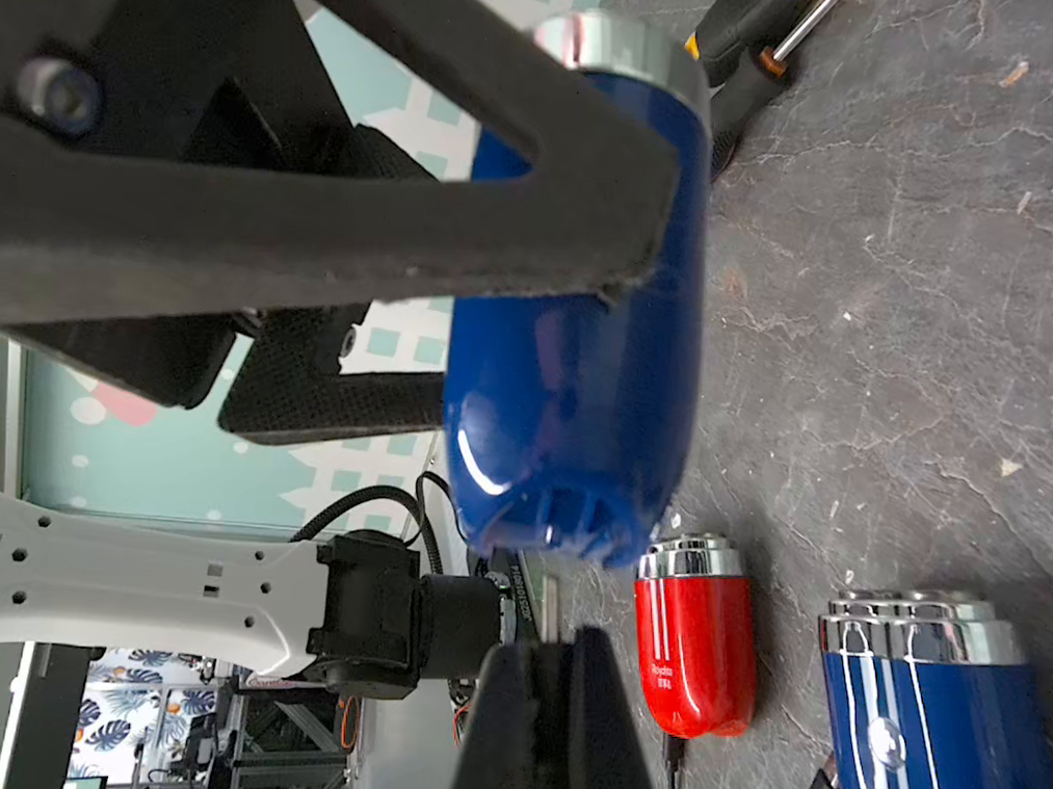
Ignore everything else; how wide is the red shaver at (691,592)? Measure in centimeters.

4.6 centimeters.

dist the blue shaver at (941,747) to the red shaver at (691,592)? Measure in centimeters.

11.0 centimeters.

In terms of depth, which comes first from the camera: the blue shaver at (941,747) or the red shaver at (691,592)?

The blue shaver.

